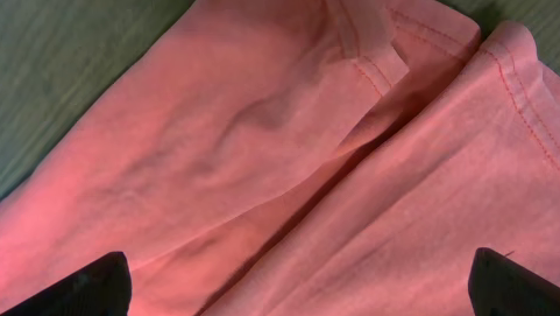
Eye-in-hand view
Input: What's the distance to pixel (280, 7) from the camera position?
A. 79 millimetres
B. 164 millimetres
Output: B. 164 millimetres
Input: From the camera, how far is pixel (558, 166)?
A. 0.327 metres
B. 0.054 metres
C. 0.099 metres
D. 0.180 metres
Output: D. 0.180 metres
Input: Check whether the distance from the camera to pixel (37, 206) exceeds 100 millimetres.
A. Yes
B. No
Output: A. Yes
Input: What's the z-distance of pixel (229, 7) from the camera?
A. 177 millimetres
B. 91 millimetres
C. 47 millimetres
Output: A. 177 millimetres
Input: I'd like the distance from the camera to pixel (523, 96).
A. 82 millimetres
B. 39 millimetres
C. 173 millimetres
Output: C. 173 millimetres
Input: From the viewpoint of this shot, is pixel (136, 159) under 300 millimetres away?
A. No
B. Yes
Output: B. Yes
